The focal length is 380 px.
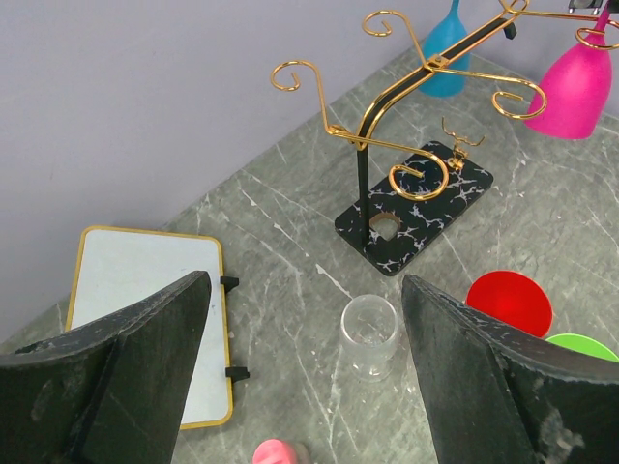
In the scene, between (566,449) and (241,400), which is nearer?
(566,449)

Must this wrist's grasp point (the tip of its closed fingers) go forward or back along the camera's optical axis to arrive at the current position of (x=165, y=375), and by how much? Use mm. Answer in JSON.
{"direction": "back", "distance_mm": 43}

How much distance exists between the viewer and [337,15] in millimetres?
693

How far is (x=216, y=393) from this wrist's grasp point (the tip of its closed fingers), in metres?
0.436

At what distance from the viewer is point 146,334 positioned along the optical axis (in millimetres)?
93

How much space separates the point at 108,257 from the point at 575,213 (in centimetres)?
73.9

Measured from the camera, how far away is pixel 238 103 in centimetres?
67.4

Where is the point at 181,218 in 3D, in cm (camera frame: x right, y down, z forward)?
(-24.5, -3.0, 72.9)

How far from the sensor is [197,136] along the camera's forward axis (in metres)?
0.658

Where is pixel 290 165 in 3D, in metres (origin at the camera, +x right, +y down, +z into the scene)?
(-0.036, -0.137, 0.757)

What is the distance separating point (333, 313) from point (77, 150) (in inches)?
17.55

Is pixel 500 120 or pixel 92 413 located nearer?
pixel 92 413

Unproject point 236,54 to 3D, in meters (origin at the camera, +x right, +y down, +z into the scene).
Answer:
(-0.117, -0.292, 0.611)

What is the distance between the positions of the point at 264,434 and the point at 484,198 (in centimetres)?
51.4

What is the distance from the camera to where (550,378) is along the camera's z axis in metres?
0.061

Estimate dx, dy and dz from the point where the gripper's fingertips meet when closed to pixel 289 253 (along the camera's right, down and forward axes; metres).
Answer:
(-0.034, 0.014, 0.505)

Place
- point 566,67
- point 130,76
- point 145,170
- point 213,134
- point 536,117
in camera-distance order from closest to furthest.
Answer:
point 566,67 → point 536,117 → point 130,76 → point 145,170 → point 213,134

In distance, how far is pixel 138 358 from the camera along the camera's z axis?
89 millimetres

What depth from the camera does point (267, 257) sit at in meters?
0.657

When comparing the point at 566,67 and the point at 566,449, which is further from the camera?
the point at 566,67

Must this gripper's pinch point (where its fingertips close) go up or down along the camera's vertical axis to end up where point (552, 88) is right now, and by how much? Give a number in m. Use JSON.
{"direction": "up", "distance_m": 0.198}

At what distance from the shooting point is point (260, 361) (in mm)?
567

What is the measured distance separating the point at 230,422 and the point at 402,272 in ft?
1.115

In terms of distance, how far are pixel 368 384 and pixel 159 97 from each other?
0.522 meters

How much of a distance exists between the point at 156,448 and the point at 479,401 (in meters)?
0.083

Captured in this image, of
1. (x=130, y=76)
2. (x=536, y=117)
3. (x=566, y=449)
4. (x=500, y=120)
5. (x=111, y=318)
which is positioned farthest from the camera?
(x=500, y=120)

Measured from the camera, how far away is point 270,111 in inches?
28.86
